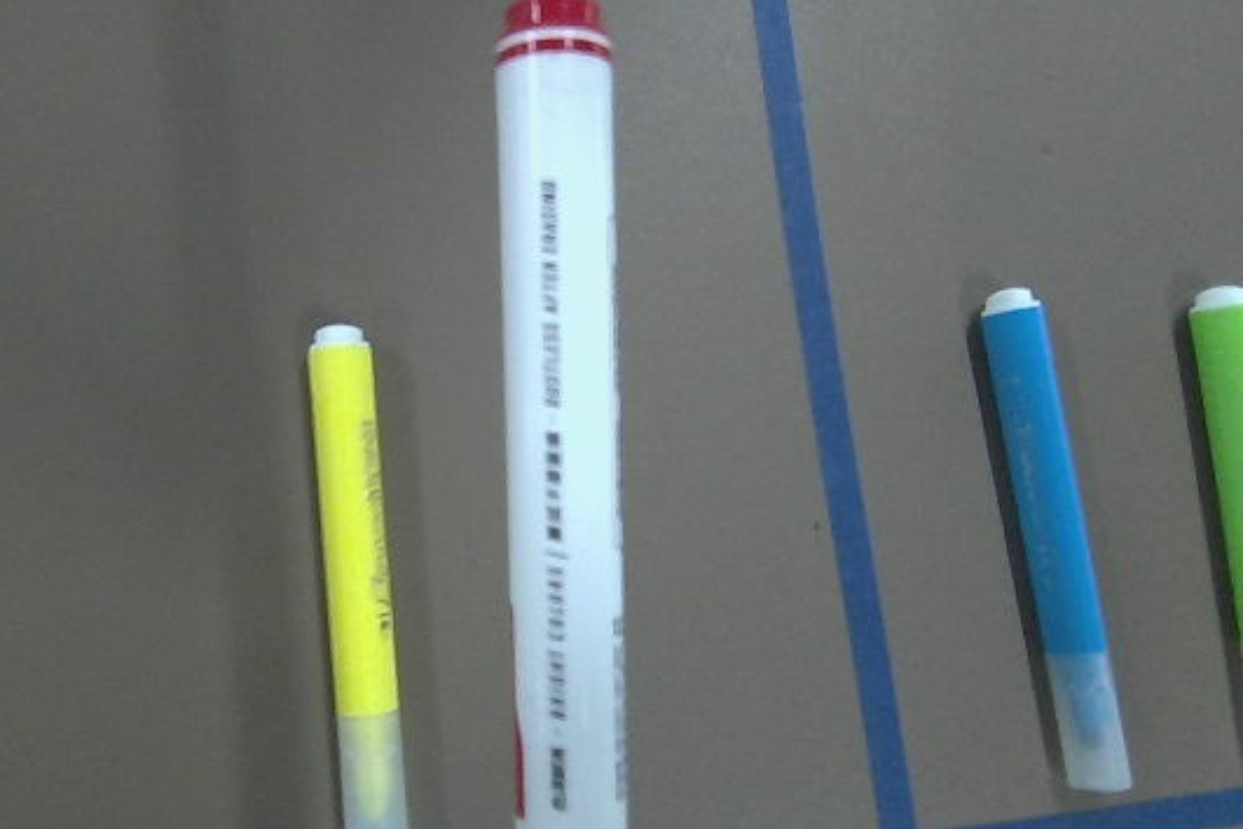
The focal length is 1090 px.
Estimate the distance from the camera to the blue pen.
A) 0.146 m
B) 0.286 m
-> B
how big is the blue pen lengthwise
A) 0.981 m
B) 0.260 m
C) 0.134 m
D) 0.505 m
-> C
